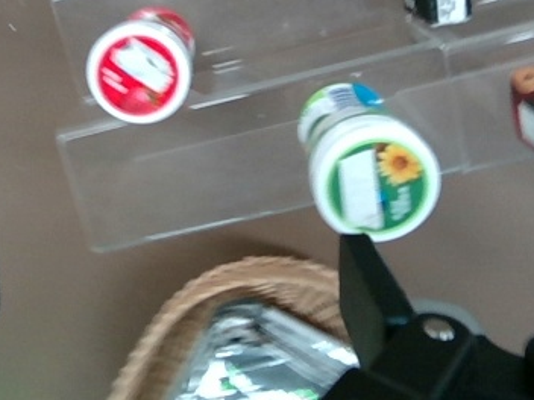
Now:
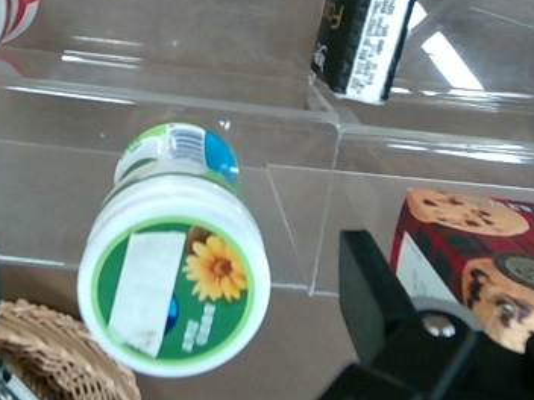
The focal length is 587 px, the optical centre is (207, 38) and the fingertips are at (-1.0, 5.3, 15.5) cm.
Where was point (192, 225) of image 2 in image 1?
[373, 143]
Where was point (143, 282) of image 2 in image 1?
[356, 187]
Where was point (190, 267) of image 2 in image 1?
[382, 168]
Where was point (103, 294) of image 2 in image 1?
[336, 202]
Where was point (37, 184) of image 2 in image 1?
[247, 160]
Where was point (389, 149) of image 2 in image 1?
[486, 50]
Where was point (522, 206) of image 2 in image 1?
out of view
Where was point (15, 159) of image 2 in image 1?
[227, 149]
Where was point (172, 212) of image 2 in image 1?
[357, 140]
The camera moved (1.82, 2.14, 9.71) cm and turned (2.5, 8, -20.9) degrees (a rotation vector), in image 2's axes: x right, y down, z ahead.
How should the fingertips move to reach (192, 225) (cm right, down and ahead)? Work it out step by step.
In image 1: (373, 143)
Lens distortion: small
With the camera's turn undone = (373, 143) rotated by (-2.5, -8, 20.9) degrees = (239, 203)
Shift in x = 239 - 192 = 47 px
Pixels from centre = 239 - 207 = 32 px
Depth = (focal length · move right - pixels from centre · move ahead) / shift = (587 · 1.82 - 32 · 9.71) / 47 = (1068.34 - 310.72) / 47 = 757.62 / 47 = 16.1 cm
Right of the camera = (x - centre x) · depth / focal length = (192 - 207) · 16.1 / 587 = -0.4 cm
Down from the camera = (y - centre y) · depth / focal length = (225 - 38) · 16.1 / 587 = 5.1 cm
From the fingertips = (right, down, depth) - fingertips = (-0.4, 5.1, 16.1) - (-1.0, 5.3, 15.5) = (0.6, -0.2, 0.6) cm
Between the fingers? maybe
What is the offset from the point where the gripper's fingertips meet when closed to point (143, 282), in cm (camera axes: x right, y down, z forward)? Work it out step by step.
In image 1: (356, 187)
Lens distortion: small
With the camera's turn undone = (356, 187) rotated by (-2.5, -8, 20.9) degrees = (208, 240)
Shift in x = 208 - 143 = 65 px
Pixels from centre = 208 - 207 = 1 px
Depth = (focal length · move right - pixels from centre · move ahead) / shift = (587 · 1.82 - 1 · 9.71) / 65 = (1068.34 - 9.71) / 65 = 1058.63 / 65 = 16.3 cm
Right of the camera = (x - centre x) · depth / focal length = (143 - 207) · 16.3 / 587 = -1.8 cm
Down from the camera = (y - centre y) · depth / focal length = (282 - 38) · 16.3 / 587 = 6.8 cm
From the fingertips = (right, down, depth) - fingertips = (-1.8, 6.8, 16.3) - (-1.0, 5.3, 15.5) = (-0.8, 1.5, 0.8) cm
Between the fingers? maybe
